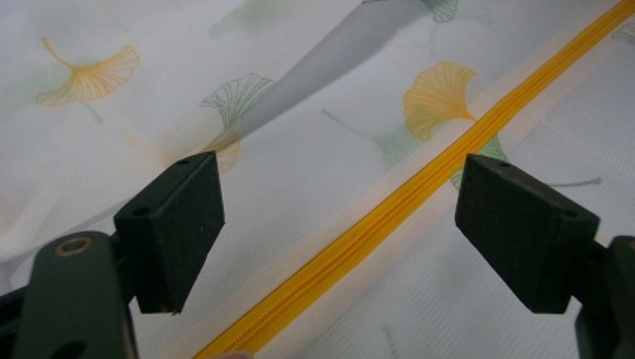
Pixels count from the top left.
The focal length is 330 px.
Which of the two, the zipper @ column 391, row 218 or the point at column 518, row 224, is further from the camera?
That's the zipper @ column 391, row 218.

How far is the zipper @ column 391, row 218 located from the point at column 547, row 230?
Approximately 2.6 inches.

Find the distance between the point at column 518, row 224 and the point at column 245, row 128.
That's roughly 4.8 inches.

